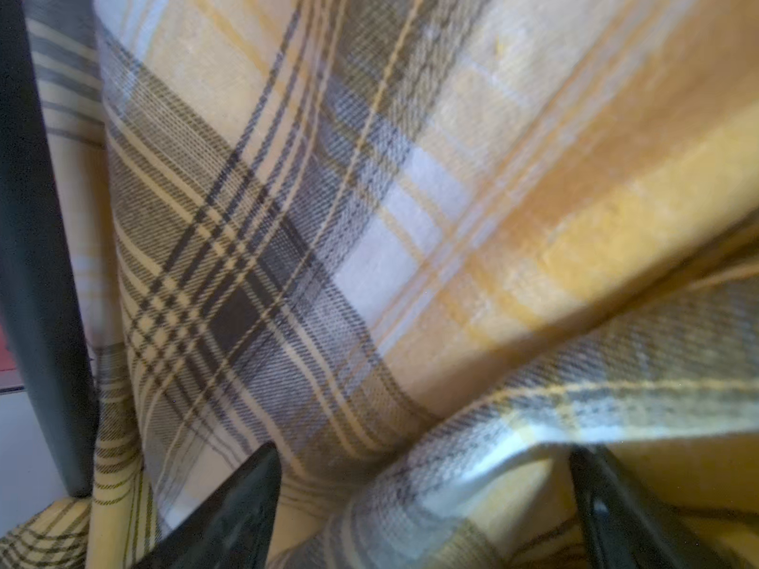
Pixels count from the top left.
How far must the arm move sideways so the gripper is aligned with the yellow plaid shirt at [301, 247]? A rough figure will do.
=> left 3 cm
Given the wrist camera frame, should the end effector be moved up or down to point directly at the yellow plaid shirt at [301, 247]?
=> up
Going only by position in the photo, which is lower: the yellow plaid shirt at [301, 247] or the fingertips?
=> the fingertips
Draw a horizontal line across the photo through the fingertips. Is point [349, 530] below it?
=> yes
